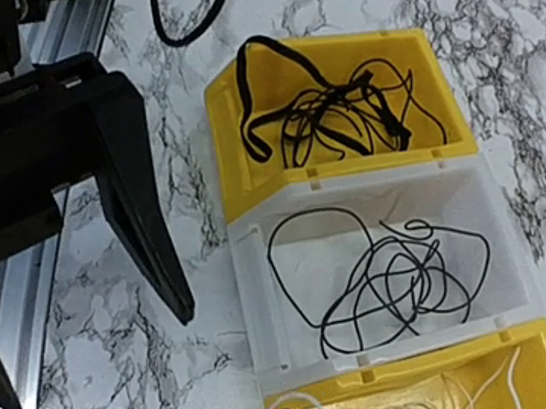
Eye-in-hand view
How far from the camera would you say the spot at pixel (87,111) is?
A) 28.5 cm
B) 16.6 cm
B) 16.6 cm
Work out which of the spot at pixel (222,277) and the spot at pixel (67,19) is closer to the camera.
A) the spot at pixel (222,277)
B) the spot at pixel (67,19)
A) the spot at pixel (222,277)
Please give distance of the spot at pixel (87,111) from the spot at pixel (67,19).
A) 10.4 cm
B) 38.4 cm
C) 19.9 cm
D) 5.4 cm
B) 38.4 cm
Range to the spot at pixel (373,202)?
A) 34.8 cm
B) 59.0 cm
A) 34.8 cm
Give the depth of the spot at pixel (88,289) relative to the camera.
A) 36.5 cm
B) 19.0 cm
A) 36.5 cm
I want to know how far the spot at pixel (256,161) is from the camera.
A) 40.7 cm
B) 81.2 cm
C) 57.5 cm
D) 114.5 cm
A) 40.7 cm
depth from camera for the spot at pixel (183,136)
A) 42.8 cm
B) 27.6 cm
A) 42.8 cm
